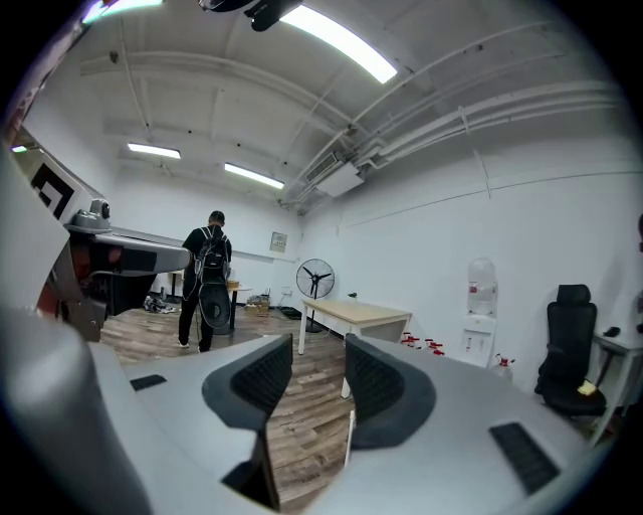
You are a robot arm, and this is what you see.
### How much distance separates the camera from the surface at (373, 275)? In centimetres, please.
232.0 centimetres

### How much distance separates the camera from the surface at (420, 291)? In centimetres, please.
165.9 centimetres

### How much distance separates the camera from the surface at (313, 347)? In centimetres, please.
216.6 centimetres

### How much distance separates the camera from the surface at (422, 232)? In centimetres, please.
175.1 centimetres

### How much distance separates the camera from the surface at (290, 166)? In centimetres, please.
314.4 centimetres

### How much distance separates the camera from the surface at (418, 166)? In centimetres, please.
186.8 centimetres

